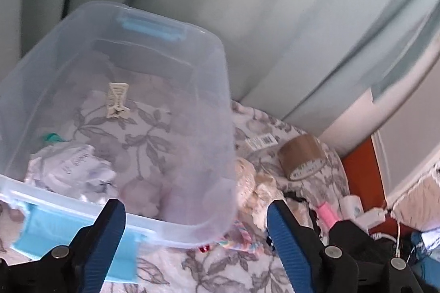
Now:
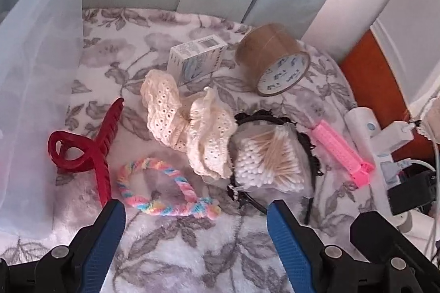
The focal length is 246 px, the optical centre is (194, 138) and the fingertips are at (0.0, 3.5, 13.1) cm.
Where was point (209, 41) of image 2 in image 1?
[267, 139]
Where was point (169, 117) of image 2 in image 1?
[249, 191]
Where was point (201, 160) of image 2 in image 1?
[262, 219]
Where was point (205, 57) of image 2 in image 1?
[263, 150]
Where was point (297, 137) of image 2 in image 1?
[308, 211]
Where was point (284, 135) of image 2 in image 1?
[303, 210]
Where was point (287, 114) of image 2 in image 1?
[303, 195]
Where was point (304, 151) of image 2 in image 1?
[311, 222]
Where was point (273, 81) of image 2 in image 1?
[298, 171]
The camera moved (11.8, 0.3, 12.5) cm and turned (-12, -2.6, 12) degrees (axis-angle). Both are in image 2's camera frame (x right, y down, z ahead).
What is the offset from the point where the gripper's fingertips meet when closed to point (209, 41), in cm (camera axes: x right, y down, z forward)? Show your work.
In image 1: (267, 139)
Lens distortion: small
Without the rotation = (267, 139) rotated by (12, 2.6, -12) degrees = (275, 69)
Shift in x = 275 − 209 = 66 px
Pixels from centre = 275 − 194 = 81 px
Depth = (focal length × move right − pixels from centre × move ahead) ÷ shift = (246 × 11.8 − 81 × 12.5) ÷ 66 = (2902.8 − 1012.5) ÷ 66 = 1890.3 ÷ 66 = 28.6 cm
Right of the camera ≈ 1.9 cm
Down from the camera ≈ -12.0 cm
From the fingertips = (right, down, depth) − fingertips = (1.9, -12.0, 28.6) − (0.0, 3.5, 13.1) = (1.9, -15.5, 15.5) cm
Would closing now pinch that exact spot? no
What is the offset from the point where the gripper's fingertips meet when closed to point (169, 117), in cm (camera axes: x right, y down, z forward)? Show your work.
In image 1: (249, 191)
Lens distortion: small
Without the rotation = (249, 191) rotated by (12, 2.6, -12) degrees = (264, 126)
Shift in x = 264 − 169 = 95 px
Pixels from centre = 264 − 194 = 70 px
Depth = (focal length × move right − pixels from centre × move ahead) ÷ shift = (246 × 11.8 − 70 × 12.5) ÷ 95 = (2902.8 − 875) ÷ 95 = 2027.8 ÷ 95 = 21.3 cm
Right of the camera = (x − centre x) × depth ÷ focal length = (169 − 194) × 21.3 ÷ 246 = -2.2 cm
Down from the camera = (y − centre y) × depth ÷ focal length = (117 − 138) × 21.3 ÷ 246 = -1.8 cm
From the fingertips = (right, down, depth) − fingertips = (-2.2, -1.8, 21.3) − (0.0, 3.5, 13.1) = (-2.2, -5.3, 8.2) cm
Would closing now pinch that exact spot? no
